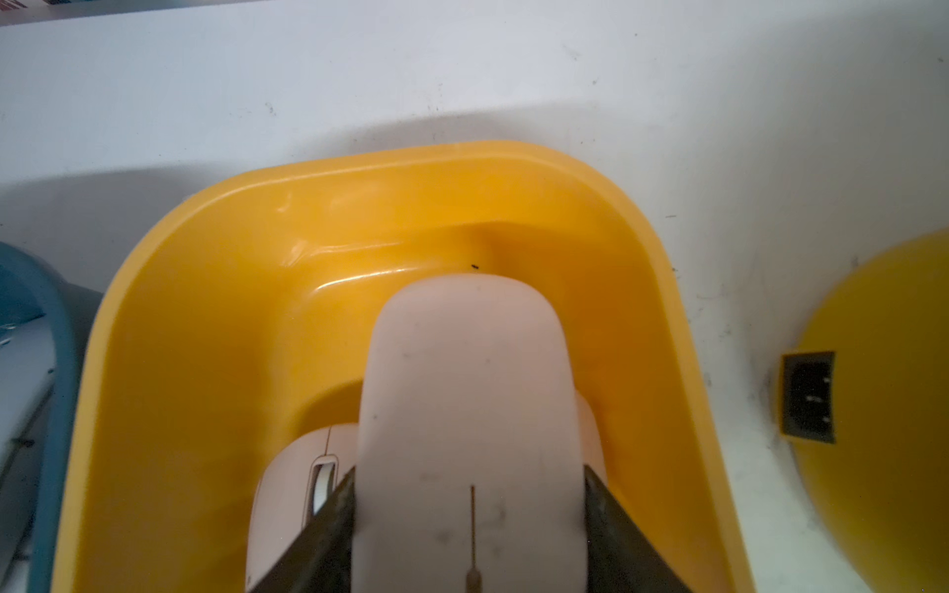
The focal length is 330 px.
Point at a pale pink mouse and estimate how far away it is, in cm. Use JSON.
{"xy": [463, 411], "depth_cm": 8.4}
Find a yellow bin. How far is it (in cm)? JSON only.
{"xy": [204, 309], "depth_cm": 11.5}
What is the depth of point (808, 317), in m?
0.156
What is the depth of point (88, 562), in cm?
8.2
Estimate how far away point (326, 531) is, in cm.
7.1
